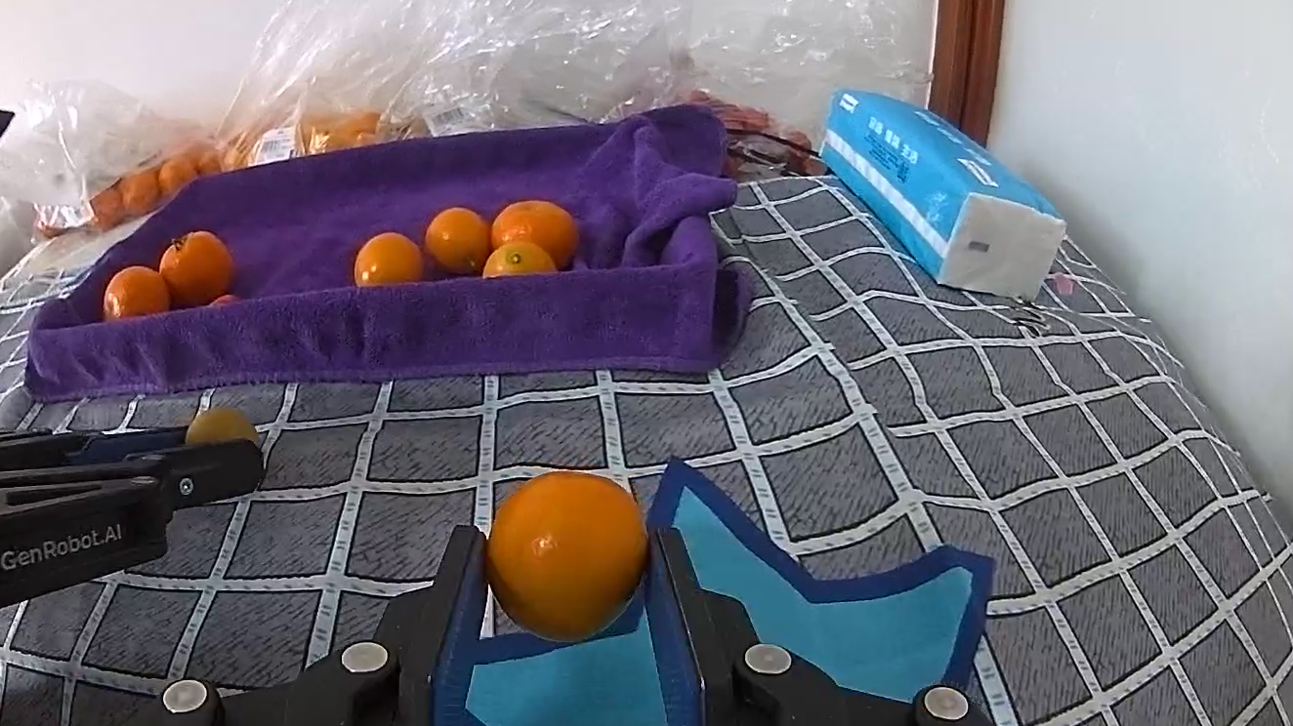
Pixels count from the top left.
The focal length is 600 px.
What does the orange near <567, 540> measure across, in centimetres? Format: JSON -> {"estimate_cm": 2.9}
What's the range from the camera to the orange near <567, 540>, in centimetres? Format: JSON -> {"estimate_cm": 10.2}
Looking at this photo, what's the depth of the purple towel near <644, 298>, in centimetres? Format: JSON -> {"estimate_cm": 21.6}
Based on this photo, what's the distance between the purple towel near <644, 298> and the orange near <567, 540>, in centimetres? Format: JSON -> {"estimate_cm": 13.2}
